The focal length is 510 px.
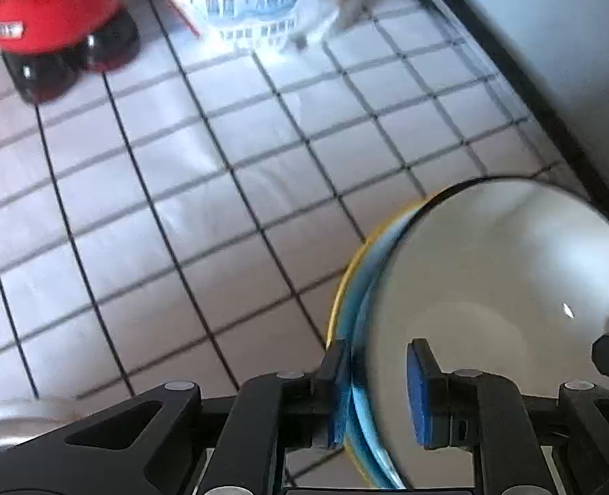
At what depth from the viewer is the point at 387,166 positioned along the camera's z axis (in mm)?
292

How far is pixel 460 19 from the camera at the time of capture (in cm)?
31.7

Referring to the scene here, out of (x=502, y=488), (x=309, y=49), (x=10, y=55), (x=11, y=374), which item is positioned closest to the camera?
(x=502, y=488)

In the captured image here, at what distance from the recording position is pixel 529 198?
175mm

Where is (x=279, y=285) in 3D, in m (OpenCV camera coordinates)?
(-0.013, 0.019, 0.257)

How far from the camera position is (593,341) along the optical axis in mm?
180

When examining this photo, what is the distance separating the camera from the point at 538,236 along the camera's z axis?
0.182m

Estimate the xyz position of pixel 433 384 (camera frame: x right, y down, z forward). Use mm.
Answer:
(28, 30, 107)

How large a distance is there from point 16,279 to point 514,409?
0.810 ft

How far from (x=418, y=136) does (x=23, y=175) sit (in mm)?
240

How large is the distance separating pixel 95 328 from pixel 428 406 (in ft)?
0.613

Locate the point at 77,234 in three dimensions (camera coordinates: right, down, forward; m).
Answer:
(-0.122, -0.006, 0.253)

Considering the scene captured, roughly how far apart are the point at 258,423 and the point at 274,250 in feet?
0.599

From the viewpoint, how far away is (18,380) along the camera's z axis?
8.66 inches

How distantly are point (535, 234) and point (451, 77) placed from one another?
0.185 meters

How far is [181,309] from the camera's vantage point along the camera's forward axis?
0.246 m

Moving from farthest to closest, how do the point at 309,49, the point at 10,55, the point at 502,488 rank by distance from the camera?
the point at 309,49 > the point at 10,55 > the point at 502,488

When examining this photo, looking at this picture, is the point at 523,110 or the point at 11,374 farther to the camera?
the point at 523,110

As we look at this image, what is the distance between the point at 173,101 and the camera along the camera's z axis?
291 millimetres

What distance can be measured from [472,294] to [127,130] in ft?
0.692

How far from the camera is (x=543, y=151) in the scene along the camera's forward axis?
1.028 ft

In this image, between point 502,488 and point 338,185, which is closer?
point 502,488
